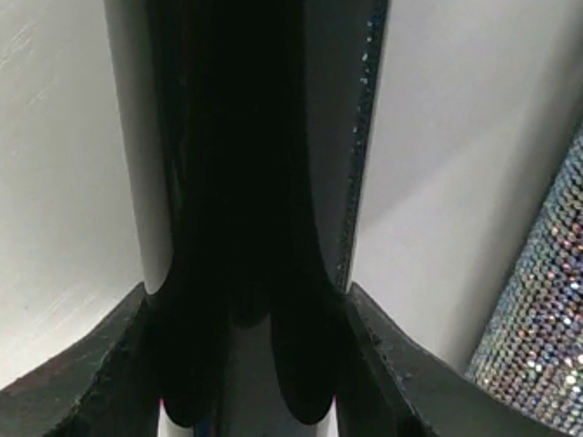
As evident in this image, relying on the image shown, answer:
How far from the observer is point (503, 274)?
17.8 cm

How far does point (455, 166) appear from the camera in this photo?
0.15 metres

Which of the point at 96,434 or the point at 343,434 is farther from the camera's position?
the point at 343,434

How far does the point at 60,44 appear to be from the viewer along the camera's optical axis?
11.3cm

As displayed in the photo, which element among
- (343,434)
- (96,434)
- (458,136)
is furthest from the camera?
(458,136)

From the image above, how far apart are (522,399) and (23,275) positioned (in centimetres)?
11.6

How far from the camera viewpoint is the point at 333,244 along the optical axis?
107 millimetres

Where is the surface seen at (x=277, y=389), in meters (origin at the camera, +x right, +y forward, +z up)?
(-0.002, 0.118, -0.029)

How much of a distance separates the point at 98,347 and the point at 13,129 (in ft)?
0.15

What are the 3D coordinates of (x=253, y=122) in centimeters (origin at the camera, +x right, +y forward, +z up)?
(-0.5, 8.6, 1.2)

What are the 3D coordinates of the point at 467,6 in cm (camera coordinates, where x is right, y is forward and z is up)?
(3.4, 13.1, 4.1)

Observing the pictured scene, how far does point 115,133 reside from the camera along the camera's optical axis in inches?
4.94

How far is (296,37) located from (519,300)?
103 mm

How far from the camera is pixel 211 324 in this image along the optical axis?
0.359 feet

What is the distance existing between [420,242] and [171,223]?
0.260 feet

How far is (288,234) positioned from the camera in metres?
0.10

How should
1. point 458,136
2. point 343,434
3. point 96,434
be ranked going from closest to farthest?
point 96,434, point 343,434, point 458,136

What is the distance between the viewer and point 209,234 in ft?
0.32

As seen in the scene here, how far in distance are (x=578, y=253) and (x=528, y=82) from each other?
0.122 ft

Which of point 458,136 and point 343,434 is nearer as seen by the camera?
point 343,434

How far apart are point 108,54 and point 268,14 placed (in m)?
0.05

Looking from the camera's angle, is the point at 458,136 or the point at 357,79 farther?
the point at 458,136

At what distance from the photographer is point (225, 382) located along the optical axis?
0.381 feet
